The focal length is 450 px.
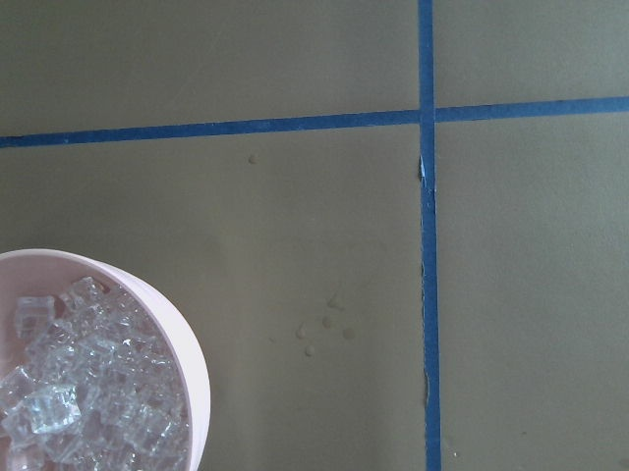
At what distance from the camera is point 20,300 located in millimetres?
326

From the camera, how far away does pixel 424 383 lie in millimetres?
323

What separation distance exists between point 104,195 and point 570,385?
374 millimetres

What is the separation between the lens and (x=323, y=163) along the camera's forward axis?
0.339 meters

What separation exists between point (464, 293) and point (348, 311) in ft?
0.272

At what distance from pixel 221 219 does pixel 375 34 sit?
0.180m

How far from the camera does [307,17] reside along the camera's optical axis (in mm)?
345

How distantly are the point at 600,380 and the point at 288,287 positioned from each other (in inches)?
8.78

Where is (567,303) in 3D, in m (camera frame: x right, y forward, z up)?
(0.172, 0.309, -0.048)

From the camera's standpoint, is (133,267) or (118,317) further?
(133,267)

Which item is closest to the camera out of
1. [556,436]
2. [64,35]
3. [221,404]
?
[556,436]

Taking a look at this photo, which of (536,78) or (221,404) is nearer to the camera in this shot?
(536,78)

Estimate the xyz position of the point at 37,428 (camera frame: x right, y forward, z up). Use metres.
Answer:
(-0.176, 0.287, -0.123)

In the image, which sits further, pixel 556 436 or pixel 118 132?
pixel 118 132

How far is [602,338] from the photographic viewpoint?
0.305m

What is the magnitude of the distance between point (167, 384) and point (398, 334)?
0.163 m

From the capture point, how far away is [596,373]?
1.001 ft

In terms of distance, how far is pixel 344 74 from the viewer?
339 mm

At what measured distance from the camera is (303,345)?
337 mm

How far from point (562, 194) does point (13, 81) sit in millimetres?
446

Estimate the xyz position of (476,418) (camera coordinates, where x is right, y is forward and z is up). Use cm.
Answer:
(11.2, 31.6, -12.9)

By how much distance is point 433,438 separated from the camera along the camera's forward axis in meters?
0.320

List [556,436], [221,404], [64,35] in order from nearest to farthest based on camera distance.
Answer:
1. [556,436]
2. [221,404]
3. [64,35]
